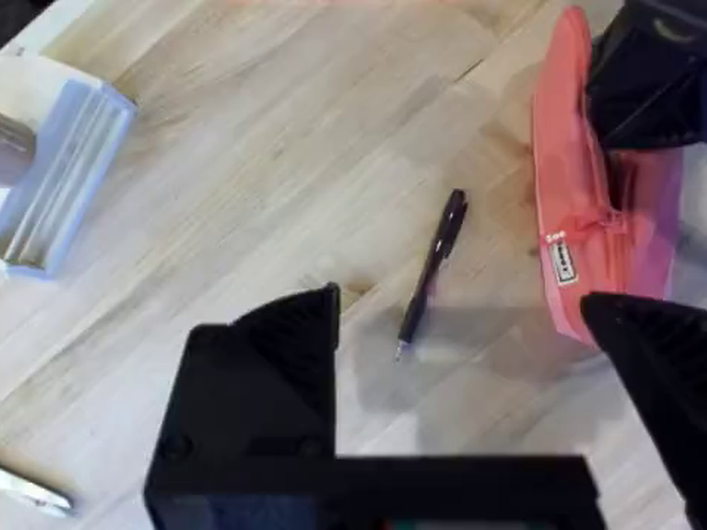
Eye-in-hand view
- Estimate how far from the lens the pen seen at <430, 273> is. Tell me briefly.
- Around 0.423 m.
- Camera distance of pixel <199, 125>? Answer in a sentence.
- It's 0.493 m away.
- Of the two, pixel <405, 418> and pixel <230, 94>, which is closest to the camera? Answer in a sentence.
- Pixel <405, 418> is closer.
